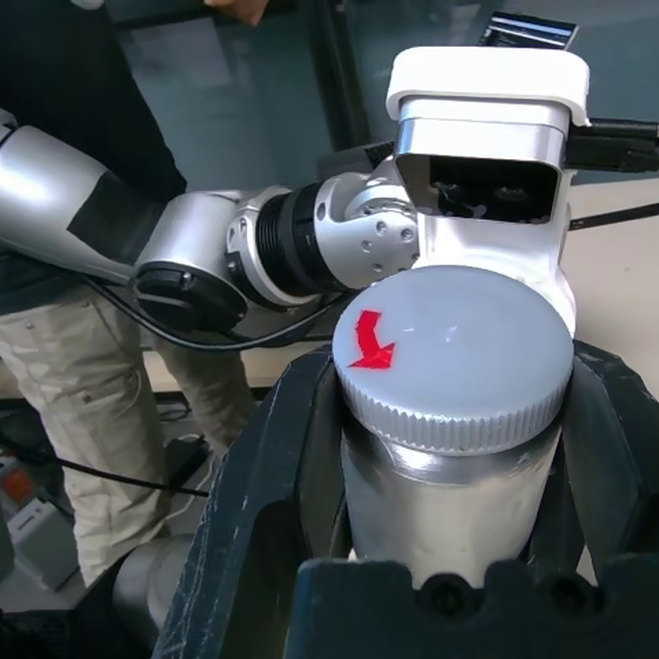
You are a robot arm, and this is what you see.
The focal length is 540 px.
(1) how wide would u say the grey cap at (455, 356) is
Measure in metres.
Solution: About 0.05 m
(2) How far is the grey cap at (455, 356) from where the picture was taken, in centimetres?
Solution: About 11 cm
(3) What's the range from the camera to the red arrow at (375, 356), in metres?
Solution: About 0.11 m
